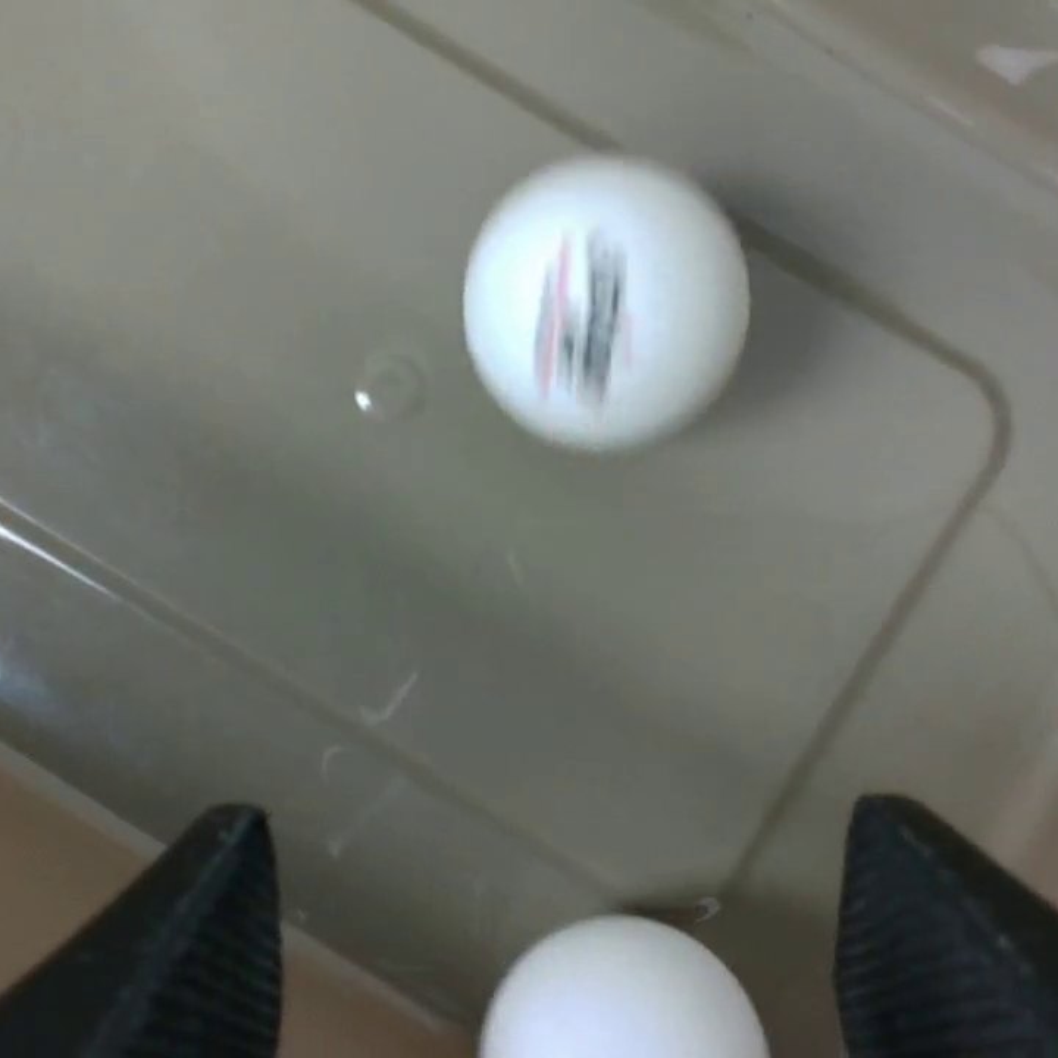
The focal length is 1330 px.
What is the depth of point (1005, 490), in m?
0.209
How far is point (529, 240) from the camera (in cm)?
16.8
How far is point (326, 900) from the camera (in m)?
0.212
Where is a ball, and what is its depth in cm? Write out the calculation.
Pixel: (609, 276)
Endpoints: (606, 156), (606, 450)
Apparent span = 450 − 156 = 294 px
Real span ≈ 3.8 cm
Distance from the camera = focal length × real span ÷ apparent span = 1330 × 3.8 ÷ 294 = 17.2 cm
